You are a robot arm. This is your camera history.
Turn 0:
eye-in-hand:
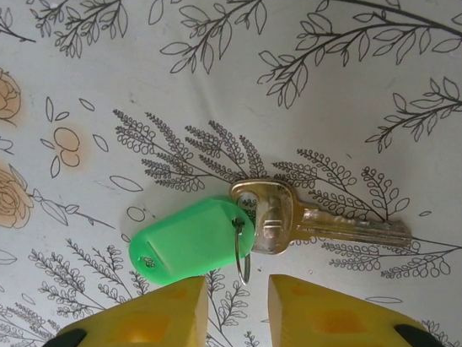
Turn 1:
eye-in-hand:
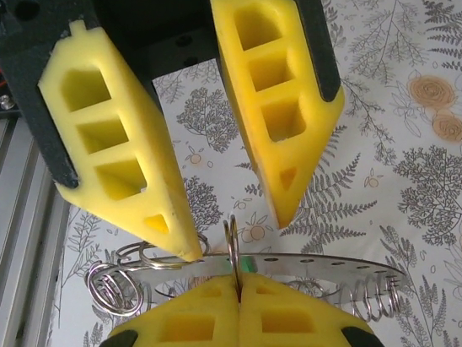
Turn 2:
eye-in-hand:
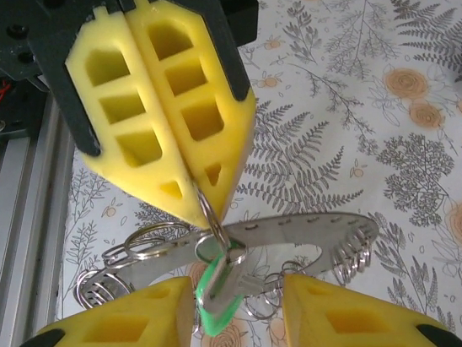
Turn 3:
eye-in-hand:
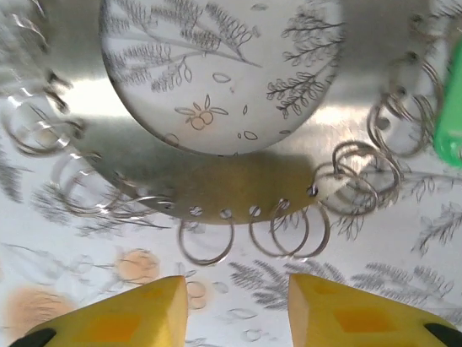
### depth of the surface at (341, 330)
6.4 centimetres.

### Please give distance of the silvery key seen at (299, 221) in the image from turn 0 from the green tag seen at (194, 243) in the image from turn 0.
It comes to 3.4 centimetres.

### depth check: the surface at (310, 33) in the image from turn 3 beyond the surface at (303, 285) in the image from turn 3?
Yes.

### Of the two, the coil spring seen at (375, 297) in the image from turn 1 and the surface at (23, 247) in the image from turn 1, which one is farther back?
That's the surface at (23, 247) in the image from turn 1.

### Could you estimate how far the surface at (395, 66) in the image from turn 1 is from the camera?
Its depth is about 31.4 centimetres.

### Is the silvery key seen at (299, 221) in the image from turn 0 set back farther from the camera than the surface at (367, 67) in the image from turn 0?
Yes.

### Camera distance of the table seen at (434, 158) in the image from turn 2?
That's 26.7 centimetres.

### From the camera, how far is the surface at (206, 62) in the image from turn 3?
The depth is 11.9 centimetres.

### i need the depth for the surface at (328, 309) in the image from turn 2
About 7.1 centimetres from the camera.

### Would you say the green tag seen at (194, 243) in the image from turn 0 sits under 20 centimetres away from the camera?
Yes.

